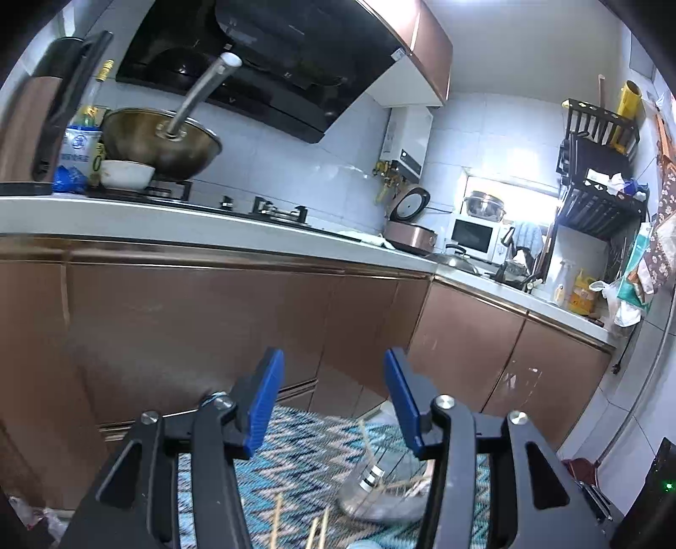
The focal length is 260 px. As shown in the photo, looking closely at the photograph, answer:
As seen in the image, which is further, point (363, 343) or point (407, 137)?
point (407, 137)

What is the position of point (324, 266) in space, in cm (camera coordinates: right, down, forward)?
(-2.2, -3.8, 56.2)

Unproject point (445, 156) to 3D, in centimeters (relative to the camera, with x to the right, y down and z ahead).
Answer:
(78.1, -89.8, 153.7)

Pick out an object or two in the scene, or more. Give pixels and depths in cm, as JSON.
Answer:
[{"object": "wok", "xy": [161, 144], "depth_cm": 36.0}, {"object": "patterned mat", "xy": [304, 456], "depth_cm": 36.4}, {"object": "metal utensil holder", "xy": [380, 494], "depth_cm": 23.4}, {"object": "white bowl", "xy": [127, 175], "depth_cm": 30.3}]

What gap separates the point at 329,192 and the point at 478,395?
1.187m

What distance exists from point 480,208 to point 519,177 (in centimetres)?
36.9

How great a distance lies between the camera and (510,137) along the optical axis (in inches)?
48.43

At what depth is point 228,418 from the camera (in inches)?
2.79

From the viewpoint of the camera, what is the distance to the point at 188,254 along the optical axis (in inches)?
13.28

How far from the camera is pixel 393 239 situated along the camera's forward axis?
59.31 inches

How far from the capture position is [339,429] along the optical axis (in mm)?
445

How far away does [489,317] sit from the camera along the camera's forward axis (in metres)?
0.906

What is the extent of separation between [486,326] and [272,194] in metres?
1.042

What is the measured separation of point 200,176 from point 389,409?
1.343 meters

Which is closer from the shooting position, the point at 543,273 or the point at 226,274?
the point at 226,274

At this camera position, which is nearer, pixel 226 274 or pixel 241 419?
pixel 241 419

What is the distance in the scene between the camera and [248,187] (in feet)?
3.086

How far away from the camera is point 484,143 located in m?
1.360
